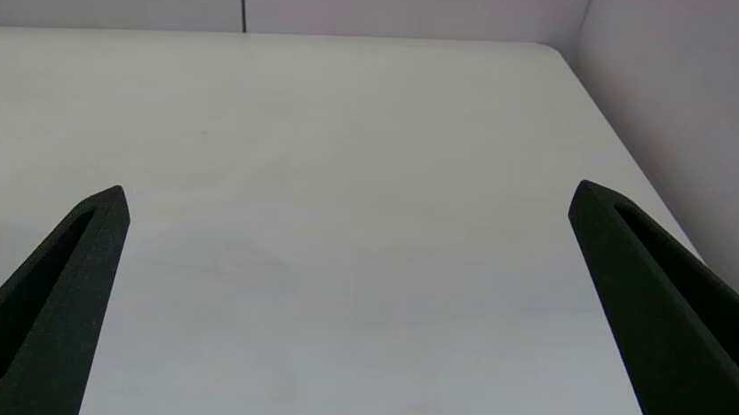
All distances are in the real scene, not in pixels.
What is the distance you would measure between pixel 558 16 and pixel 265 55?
0.325m

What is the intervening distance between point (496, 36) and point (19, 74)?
1.696 feet

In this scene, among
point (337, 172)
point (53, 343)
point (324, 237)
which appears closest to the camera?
point (53, 343)

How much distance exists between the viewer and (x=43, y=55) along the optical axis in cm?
58.2

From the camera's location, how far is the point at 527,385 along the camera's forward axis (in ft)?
0.999

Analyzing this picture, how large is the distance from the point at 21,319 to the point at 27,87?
1.794ft

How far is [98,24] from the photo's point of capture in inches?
25.09

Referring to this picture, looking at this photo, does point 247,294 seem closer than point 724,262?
Yes

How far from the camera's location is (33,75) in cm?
54.4

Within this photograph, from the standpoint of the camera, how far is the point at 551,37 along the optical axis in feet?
2.244

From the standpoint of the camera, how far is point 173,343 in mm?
300

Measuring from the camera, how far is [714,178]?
45.6 centimetres

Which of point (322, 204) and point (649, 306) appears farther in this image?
point (322, 204)

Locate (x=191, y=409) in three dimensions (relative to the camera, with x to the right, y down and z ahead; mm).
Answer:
(-88, 100, 270)

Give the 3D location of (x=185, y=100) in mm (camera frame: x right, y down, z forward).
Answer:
(-173, -100, 523)

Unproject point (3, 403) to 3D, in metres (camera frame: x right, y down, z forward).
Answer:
(-0.043, 0.023, 0.062)

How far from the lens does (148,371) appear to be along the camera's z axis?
0.935ft

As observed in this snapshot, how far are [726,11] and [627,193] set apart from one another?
0.146 meters

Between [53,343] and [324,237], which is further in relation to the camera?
[324,237]

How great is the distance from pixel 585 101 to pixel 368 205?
0.278 metres

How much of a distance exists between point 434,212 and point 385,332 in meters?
0.120

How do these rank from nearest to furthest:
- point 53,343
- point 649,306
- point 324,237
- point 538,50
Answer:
point 53,343, point 649,306, point 324,237, point 538,50

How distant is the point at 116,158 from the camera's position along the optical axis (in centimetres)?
43.8
